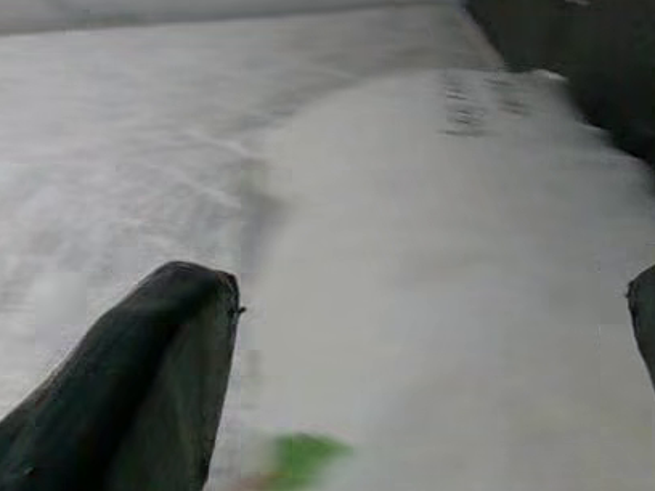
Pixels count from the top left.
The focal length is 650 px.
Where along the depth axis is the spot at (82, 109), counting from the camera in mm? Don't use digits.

One thousand twenty-four millimetres

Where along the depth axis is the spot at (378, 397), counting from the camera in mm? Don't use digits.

Two hundred ninety-eight millimetres

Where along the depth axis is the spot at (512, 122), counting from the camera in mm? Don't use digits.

Four hundred sixty-four millimetres

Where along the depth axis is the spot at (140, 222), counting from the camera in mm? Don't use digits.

Seven hundred thirty-five millimetres

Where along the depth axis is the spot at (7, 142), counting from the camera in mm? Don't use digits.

Nine hundred fifty millimetres

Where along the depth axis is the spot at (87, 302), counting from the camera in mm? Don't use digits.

Six hundred twenty-five millimetres

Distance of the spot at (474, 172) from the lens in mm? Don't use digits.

Four hundred seven millimetres

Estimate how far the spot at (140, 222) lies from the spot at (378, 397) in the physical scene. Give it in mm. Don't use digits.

Five hundred millimetres

